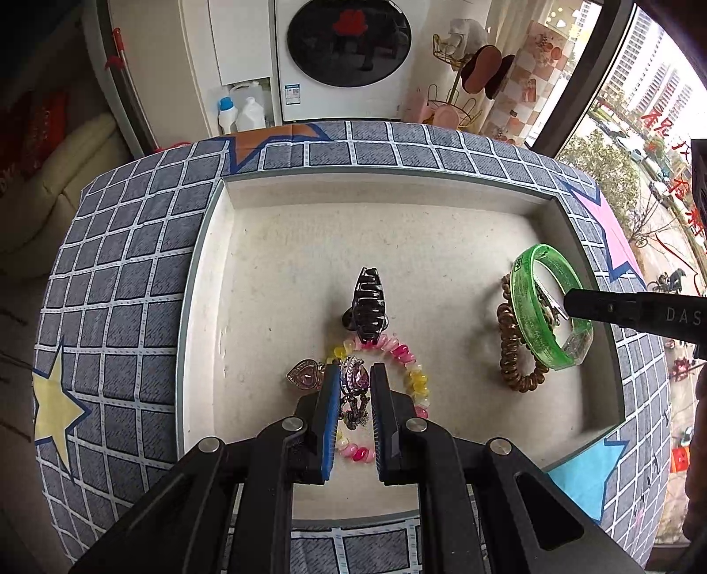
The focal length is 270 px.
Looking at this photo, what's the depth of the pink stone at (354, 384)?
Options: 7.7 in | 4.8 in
4.8 in

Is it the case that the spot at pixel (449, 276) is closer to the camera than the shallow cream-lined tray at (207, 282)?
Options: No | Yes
No

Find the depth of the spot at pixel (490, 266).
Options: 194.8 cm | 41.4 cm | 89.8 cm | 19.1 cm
19.1 cm

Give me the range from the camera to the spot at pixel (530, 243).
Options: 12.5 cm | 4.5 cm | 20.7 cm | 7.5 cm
20.7 cm

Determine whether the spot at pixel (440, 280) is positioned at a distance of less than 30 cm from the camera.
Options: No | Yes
Yes

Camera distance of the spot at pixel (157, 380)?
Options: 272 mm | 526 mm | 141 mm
141 mm

